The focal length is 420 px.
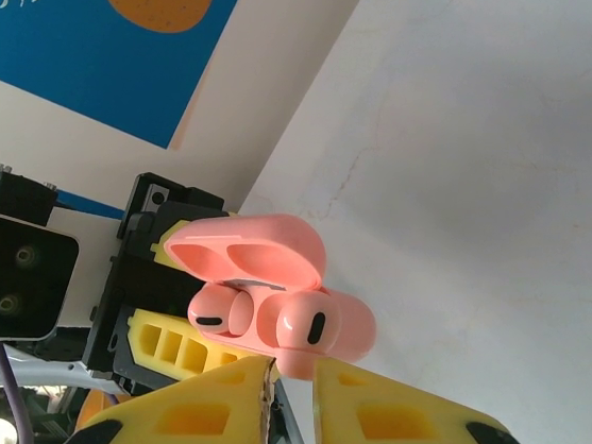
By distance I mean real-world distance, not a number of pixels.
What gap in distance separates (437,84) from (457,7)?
80 millimetres

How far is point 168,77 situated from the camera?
1.944 ft

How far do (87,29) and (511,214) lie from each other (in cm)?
54.0

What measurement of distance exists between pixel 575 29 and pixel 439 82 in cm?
11.1

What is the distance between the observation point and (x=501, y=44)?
339 millimetres

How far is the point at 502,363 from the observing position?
25.7cm

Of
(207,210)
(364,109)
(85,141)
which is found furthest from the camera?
(85,141)

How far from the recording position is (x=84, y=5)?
51.7 centimetres

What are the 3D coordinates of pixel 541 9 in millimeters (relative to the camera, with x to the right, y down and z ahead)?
(185, -161, 318)

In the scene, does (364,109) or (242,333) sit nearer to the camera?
(242,333)

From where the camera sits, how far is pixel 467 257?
0.30 metres

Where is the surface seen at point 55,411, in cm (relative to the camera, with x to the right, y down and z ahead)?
(-71.4, 56.4, 120.6)

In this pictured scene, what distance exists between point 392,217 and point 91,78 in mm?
450

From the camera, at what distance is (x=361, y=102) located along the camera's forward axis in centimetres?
47.6

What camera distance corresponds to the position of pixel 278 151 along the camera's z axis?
611 mm

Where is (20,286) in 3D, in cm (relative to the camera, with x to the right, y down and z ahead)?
(-9.9, 2.3, 14.6)

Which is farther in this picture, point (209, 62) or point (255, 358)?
point (209, 62)

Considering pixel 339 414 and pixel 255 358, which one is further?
pixel 255 358

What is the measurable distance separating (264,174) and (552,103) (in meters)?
0.41

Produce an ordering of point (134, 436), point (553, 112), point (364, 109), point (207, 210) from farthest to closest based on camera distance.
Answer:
point (364, 109)
point (553, 112)
point (207, 210)
point (134, 436)

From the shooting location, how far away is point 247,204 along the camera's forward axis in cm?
64.4

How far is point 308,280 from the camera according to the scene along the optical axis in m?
0.11

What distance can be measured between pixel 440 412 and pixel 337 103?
1.601ft
